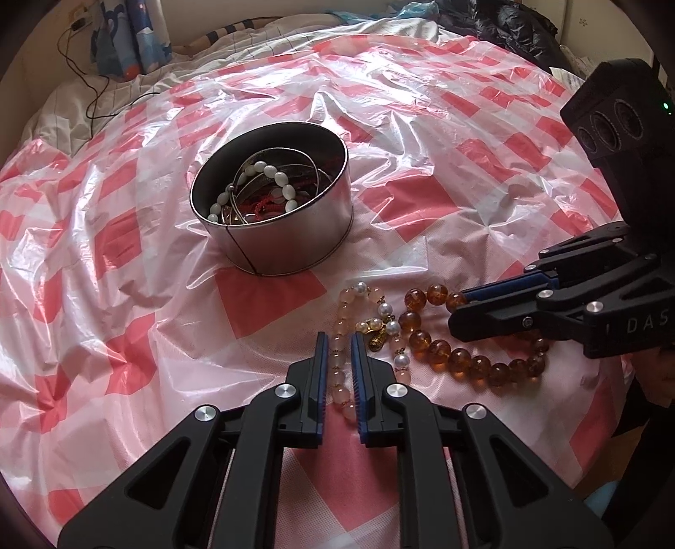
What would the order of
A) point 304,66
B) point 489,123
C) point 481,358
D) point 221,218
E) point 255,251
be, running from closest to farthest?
point 481,358 → point 255,251 → point 221,218 → point 489,123 → point 304,66

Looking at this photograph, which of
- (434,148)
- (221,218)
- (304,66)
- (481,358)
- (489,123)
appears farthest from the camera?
(304,66)

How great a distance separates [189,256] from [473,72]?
640 mm

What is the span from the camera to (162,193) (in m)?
0.180

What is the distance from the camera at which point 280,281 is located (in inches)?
5.67

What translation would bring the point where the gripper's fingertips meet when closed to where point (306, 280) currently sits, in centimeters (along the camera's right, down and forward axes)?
(-1.5, -3.2, 1.1)

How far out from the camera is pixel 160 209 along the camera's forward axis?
0.172m

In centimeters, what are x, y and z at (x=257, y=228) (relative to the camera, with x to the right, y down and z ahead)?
(-3.5, -2.1, 11.4)

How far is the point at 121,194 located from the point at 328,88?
272 millimetres

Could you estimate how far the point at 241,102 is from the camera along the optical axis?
289 millimetres

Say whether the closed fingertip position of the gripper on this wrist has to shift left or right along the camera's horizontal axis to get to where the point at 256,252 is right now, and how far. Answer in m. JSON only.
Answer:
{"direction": "left", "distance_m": 0.041}

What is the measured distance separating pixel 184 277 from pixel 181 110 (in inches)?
13.82

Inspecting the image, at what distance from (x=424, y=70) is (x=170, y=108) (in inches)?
18.17

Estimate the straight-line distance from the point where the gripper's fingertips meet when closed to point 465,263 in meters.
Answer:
0.084

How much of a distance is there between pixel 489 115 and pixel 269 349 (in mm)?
352

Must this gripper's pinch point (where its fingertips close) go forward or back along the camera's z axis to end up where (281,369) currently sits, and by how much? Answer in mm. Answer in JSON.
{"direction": "back", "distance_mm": 18}

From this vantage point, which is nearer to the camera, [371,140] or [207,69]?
[371,140]

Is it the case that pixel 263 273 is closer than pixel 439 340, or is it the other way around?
pixel 439 340

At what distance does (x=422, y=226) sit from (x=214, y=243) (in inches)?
5.28

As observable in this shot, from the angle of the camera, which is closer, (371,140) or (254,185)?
(254,185)

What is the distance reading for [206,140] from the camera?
22.1 cm

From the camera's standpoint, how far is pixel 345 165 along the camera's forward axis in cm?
12.6

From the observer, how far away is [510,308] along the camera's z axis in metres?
0.096

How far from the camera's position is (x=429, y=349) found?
0.113 metres

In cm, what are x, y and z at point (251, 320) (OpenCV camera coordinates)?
(-4.4, 2.4, 13.0)

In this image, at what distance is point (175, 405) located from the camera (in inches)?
3.61

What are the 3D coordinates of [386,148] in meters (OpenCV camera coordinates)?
(0.042, -0.106, 0.197)
